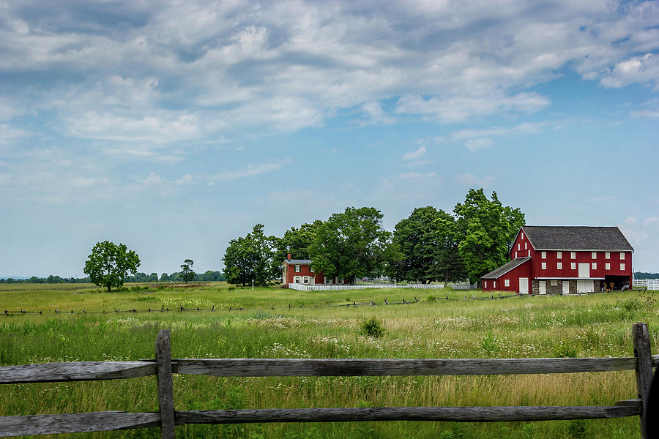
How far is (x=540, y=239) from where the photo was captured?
69.6 meters

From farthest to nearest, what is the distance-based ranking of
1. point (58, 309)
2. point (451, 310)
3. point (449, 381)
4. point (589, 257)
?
point (589, 257) → point (58, 309) → point (451, 310) → point (449, 381)

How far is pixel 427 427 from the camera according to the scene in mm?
7164

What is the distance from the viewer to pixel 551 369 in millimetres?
6203

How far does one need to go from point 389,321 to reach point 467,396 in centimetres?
1480

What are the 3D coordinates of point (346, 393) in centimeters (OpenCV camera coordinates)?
(30, 303, 855)

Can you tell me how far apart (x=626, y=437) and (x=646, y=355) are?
1.50m

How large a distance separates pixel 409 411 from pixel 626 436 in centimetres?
340

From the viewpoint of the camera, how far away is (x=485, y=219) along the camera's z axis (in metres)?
76.3

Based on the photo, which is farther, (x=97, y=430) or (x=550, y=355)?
(x=550, y=355)

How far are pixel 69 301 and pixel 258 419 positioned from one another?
58.1 meters

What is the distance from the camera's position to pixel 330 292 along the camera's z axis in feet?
247

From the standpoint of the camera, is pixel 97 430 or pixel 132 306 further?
pixel 132 306

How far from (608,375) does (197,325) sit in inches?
661

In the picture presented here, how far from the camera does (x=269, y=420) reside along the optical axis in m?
6.01

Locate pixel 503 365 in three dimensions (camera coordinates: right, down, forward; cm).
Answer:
(218, 183, 614)

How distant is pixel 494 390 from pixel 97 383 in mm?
7252

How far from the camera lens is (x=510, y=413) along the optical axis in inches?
246

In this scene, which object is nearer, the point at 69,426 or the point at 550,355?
the point at 69,426

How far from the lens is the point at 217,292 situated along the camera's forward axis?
3049 inches

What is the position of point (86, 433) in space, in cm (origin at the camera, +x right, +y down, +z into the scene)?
(-338, 298, 684)

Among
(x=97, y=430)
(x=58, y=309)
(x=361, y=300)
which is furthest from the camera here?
(x=361, y=300)

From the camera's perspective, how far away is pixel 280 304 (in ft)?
172
